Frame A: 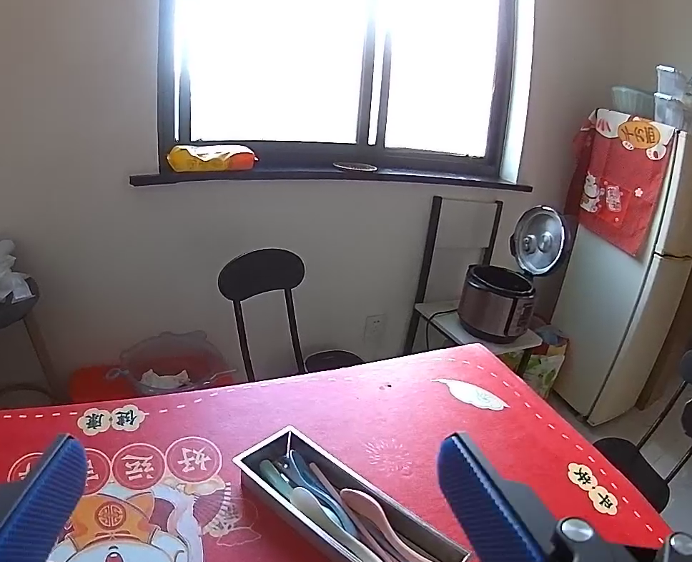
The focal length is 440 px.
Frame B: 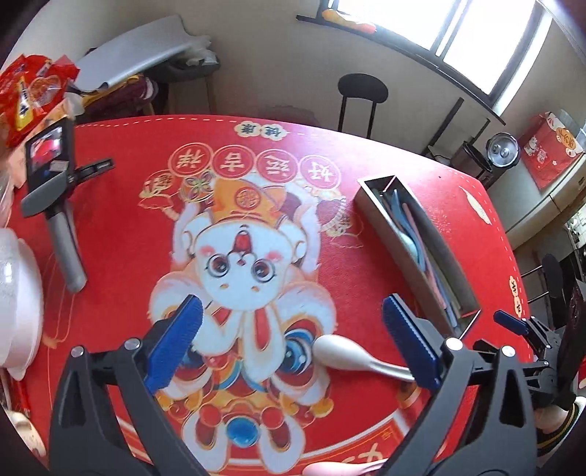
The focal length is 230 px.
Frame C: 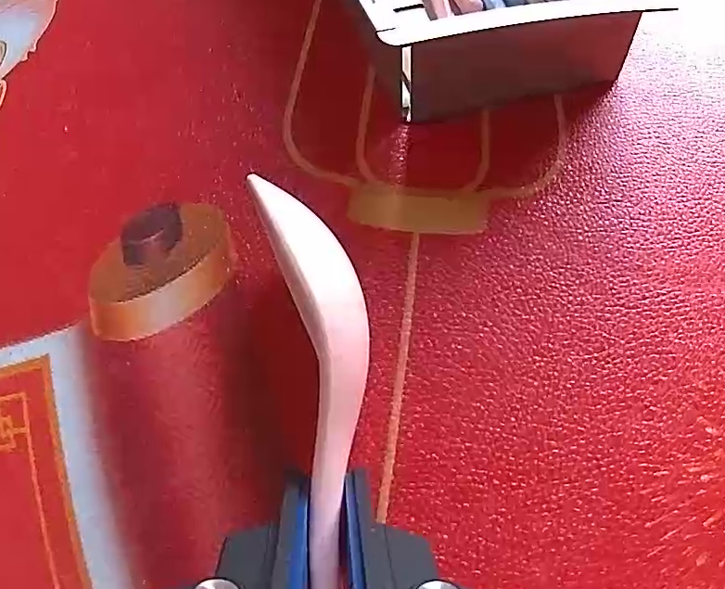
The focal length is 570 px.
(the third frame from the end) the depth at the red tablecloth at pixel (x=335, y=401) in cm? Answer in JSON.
{"answer_cm": 67.5}

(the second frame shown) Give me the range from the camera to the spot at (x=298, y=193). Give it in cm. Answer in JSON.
{"answer_cm": 33.9}

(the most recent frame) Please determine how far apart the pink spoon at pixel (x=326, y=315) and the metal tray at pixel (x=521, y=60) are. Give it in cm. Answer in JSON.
{"answer_cm": 10.3}

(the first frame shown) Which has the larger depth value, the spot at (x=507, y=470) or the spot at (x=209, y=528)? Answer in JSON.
{"answer": "spot at (x=507, y=470)"}

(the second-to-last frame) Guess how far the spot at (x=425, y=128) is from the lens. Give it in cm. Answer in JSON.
{"answer_cm": 116.2}

